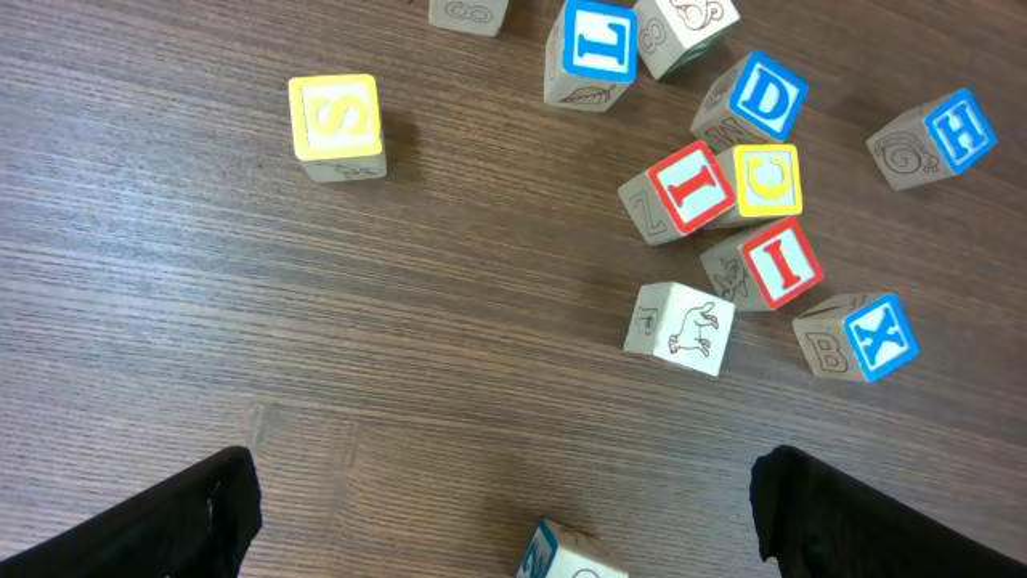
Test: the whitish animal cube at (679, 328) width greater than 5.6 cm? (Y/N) N
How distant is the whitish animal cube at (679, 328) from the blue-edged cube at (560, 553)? about 9.3 cm
